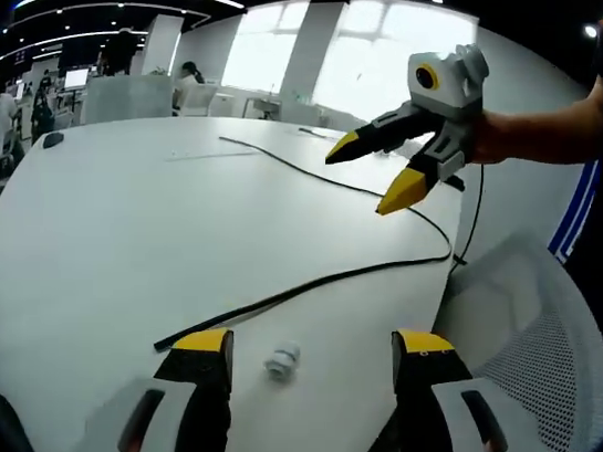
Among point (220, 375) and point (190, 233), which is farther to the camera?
point (190, 233)

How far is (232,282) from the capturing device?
9.19 inches

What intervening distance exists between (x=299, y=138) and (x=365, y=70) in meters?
2.191

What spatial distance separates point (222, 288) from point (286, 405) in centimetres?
12.8

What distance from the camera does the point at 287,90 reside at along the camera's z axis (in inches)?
123.84

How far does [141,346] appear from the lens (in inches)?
5.42

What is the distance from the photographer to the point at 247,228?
0.326 metres

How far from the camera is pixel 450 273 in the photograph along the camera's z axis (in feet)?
1.209

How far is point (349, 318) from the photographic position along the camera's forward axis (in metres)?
0.232

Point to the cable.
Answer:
(320,282)

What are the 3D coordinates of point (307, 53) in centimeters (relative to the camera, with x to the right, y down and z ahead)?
(5.0, -253.7, 276.3)

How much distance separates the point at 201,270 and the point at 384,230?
0.347 m

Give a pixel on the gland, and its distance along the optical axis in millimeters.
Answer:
(283, 358), 165 millimeters

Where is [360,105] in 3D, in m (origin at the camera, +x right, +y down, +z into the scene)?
(0.718, -1.512, 2.588)

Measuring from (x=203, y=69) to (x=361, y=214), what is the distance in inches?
240.51

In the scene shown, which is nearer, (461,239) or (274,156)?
(274,156)

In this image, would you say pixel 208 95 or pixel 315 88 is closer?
pixel 208 95

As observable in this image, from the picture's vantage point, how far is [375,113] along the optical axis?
8.172 ft

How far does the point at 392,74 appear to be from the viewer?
219.5 cm
